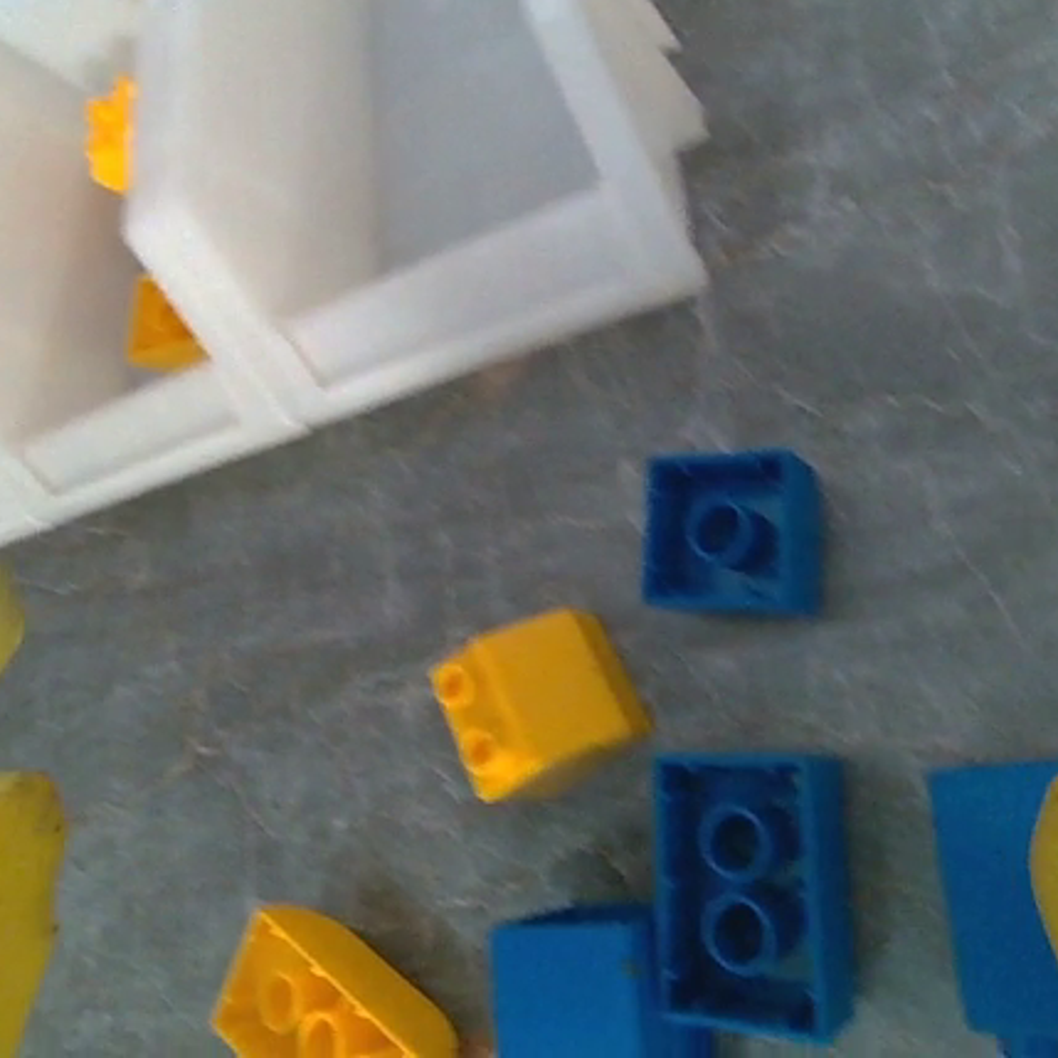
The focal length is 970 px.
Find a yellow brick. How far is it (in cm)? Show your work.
Position in the image: (538, 701)
Opposite edges: (455, 743), (623, 659)
Size in pixels = √((623 - 455)² + (743 - 659)²) = 188 px
True size ≈ 4.4 cm
Distance = focal length × true size / size in pixels = 970 × 4.4 / 188 = 22.7 cm
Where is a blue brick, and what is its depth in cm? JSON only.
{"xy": [748, 891], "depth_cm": 17.9}
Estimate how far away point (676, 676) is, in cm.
21.9
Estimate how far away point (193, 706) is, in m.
0.30
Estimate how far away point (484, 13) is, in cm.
30.4
